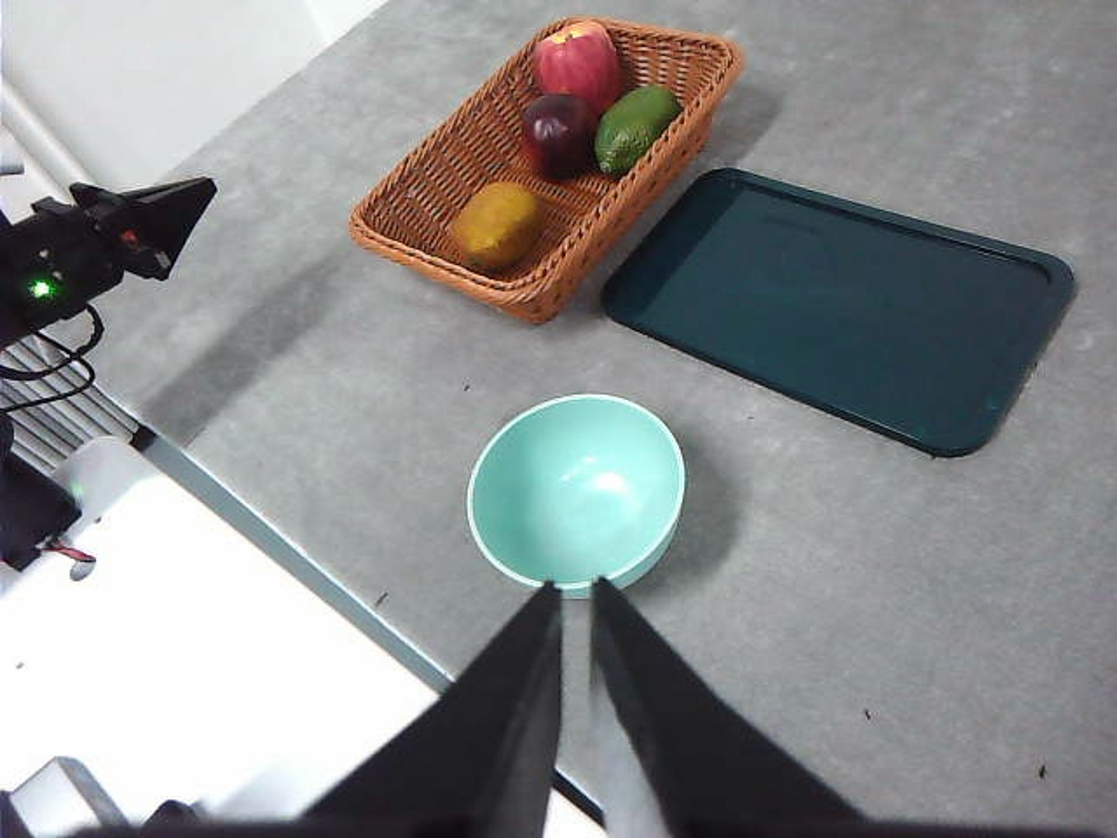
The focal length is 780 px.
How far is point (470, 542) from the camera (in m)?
0.479
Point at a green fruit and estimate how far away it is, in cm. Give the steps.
Position in the image: (641, 114)
Edges: (599, 162), (664, 88)
Size in the image = √((664 − 599)² + (162 − 88)²) = 98 px
Real size ≈ 7.3 cm
Distance = focal length × real size / size in the image = 780 × 7.3 / 98 = 58.1 cm
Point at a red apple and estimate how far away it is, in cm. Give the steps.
Position in the image: (576, 61)
Edges: (539, 89), (616, 55)
Size in the image = √((616 − 539)² + (89 − 55)²) = 84 px
Real size ≈ 6.6 cm
Distance = focal length × real size / size in the image = 780 × 6.6 / 84 = 61.3 cm
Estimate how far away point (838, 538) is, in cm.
42.7
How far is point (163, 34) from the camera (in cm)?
129.5
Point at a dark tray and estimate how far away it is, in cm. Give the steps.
Position in the image: (901, 323)
Edges: (661, 220), (1028, 370)
Size in the image = √((1028 − 661)² + (370 − 220)²) = 396 px
Real size ≈ 26.7 cm
Distance = focal length × real size / size in the image = 780 × 26.7 / 396 = 52.6 cm
